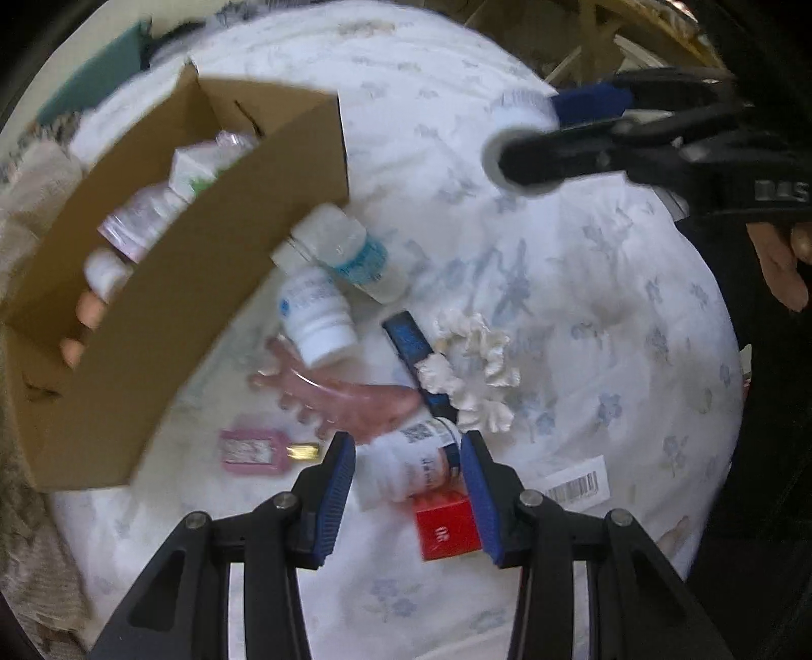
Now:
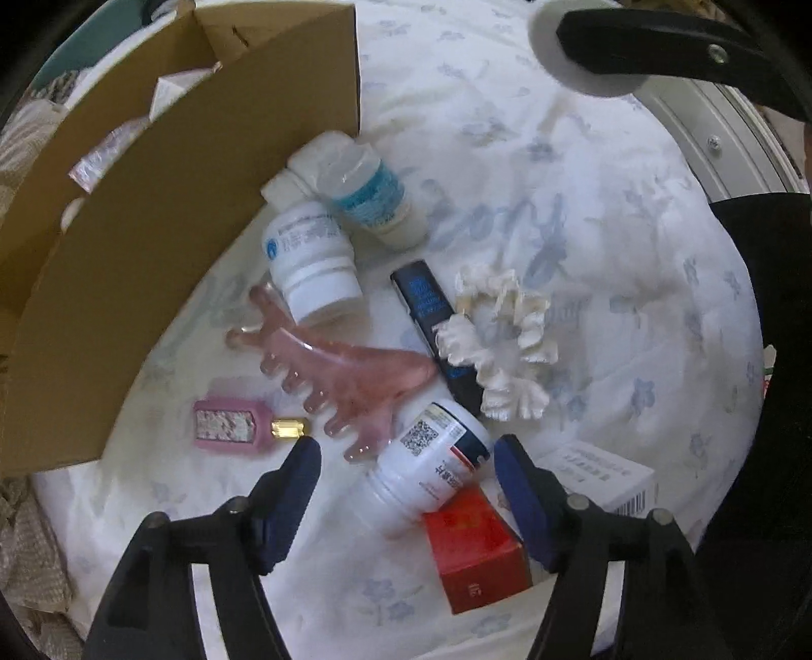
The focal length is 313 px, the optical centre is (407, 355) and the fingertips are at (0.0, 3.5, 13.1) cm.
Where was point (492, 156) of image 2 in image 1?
[463, 212]
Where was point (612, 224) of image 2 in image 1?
[572, 260]
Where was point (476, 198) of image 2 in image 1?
[450, 252]
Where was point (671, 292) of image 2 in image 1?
[632, 313]
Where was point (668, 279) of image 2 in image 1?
[628, 302]
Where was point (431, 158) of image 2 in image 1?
[410, 220]
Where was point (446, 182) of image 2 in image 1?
[424, 241]
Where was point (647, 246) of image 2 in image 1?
[606, 275]
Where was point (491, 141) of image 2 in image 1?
[462, 199]
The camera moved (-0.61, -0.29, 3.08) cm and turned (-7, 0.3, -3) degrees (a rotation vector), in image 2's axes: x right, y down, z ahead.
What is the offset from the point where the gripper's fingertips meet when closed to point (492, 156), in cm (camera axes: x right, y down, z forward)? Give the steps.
In image 1: (463, 212)
Lens distortion: too large to triangulate
Estimated depth ≈ 14.0 cm
Right of the camera ≈ 4.6 cm
Down from the camera ≈ -10.7 cm
From the fingertips = (right, down, depth) - fingertips = (4.6, -10.7, 14.0) - (0.0, 3.5, 13.1) = (4.6, -14.2, 0.9) cm
Between the fingers? no
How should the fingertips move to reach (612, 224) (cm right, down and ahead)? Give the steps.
In image 1: (572, 260)
Lens distortion: too large to triangulate
Estimated depth ≈ 13.7 cm
Right of the camera ≈ 11.6 cm
Down from the camera ≈ -7.3 cm
From the fingertips = (right, down, depth) - fingertips = (11.6, -7.3, 13.7) - (0.0, 3.5, 13.1) = (11.6, -10.8, 0.6) cm
Between the fingers? no
